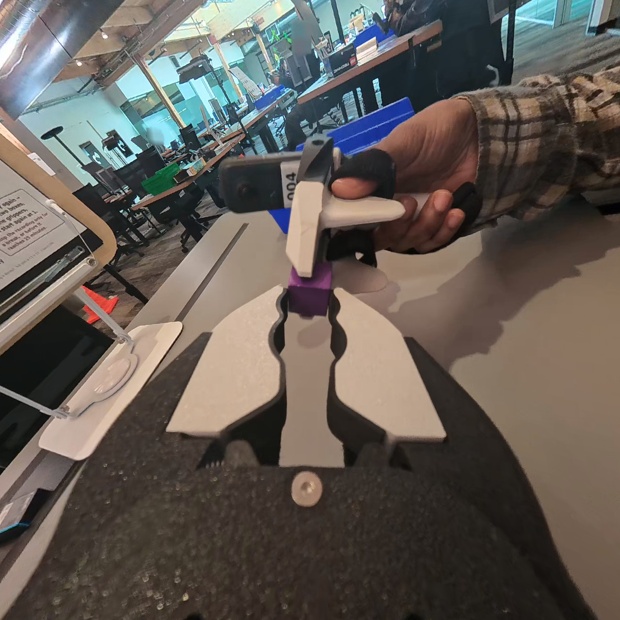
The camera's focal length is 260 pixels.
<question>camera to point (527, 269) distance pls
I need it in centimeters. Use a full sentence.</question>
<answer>Point (527, 269) has a depth from the camera of 25.7 centimeters.</answer>
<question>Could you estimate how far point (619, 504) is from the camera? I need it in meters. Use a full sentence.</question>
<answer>The estimated depth of point (619, 504) from the camera is 0.138 meters.</answer>
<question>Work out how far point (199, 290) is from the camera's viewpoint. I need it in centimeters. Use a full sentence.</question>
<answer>Point (199, 290) is at a depth of 53.2 centimeters.</answer>
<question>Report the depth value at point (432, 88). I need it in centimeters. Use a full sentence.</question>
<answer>Along the camera's viewing axis, point (432, 88) is 160.8 centimeters out.</answer>
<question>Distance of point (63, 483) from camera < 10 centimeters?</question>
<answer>nope</answer>
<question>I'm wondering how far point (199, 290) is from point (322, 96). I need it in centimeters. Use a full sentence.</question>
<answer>The 3D distance between point (322, 96) and point (199, 290) comes to 158.9 centimeters.</answer>
